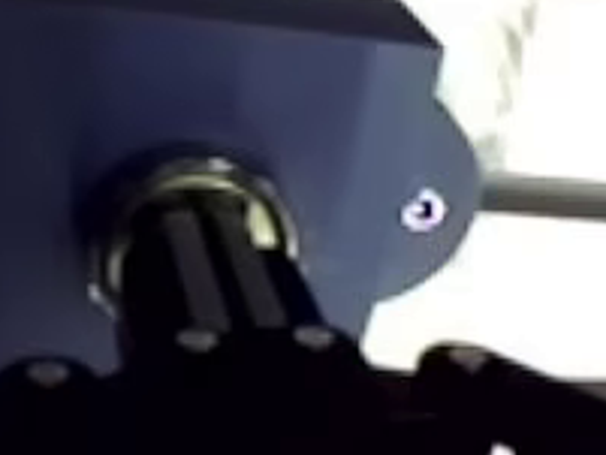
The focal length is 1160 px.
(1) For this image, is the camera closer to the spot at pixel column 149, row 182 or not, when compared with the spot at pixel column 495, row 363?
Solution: no
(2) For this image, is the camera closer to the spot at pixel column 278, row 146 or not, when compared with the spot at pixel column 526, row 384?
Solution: no
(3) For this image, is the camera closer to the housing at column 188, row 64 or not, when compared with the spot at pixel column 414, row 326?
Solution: yes
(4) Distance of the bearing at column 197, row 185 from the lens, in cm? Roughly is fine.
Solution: 18
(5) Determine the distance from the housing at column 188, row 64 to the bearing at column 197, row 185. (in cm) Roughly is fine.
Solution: 2
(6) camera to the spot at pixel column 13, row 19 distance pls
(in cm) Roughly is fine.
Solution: 17
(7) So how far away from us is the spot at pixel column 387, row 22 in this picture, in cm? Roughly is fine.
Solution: 19
